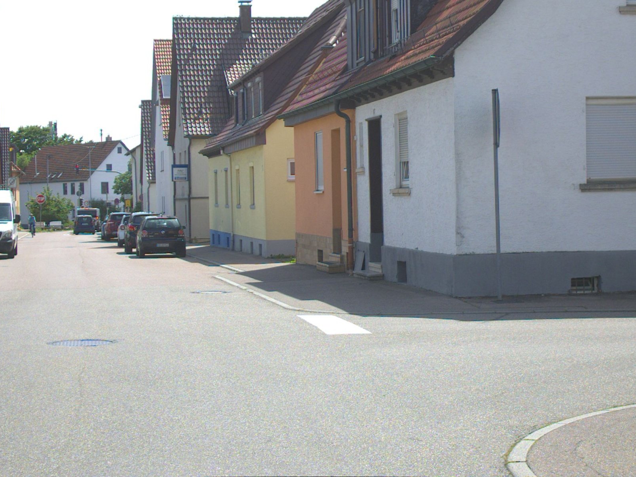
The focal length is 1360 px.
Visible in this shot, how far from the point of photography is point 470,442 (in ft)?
30.4

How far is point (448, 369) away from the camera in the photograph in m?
12.8

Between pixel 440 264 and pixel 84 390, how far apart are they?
12172 mm

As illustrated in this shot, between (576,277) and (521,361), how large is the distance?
28.2 feet

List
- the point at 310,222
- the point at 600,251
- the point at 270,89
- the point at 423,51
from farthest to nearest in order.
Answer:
the point at 270,89 → the point at 310,222 → the point at 423,51 → the point at 600,251

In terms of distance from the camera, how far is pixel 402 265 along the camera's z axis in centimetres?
2561

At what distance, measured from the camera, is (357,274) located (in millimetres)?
28849

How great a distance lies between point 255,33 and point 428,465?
6095 cm

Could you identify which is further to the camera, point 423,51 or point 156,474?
point 423,51

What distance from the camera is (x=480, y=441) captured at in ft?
30.6

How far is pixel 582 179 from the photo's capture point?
21713mm

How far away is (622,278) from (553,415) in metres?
11.7

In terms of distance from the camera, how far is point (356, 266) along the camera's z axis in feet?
97.2

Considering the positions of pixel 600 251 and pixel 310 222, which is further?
pixel 310 222

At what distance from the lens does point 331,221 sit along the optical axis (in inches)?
1277

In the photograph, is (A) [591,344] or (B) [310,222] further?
(B) [310,222]

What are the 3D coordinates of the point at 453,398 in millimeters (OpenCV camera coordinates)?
(1111, 1297, 11153)

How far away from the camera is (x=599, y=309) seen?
64.3ft

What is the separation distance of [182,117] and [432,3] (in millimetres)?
53804

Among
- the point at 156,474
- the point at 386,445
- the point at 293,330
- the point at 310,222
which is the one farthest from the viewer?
the point at 310,222

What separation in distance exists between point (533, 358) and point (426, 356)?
107cm

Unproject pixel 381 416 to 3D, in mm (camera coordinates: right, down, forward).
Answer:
(476, 1326, 10221)

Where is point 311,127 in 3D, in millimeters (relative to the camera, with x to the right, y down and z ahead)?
(-181, -2842, 35036)
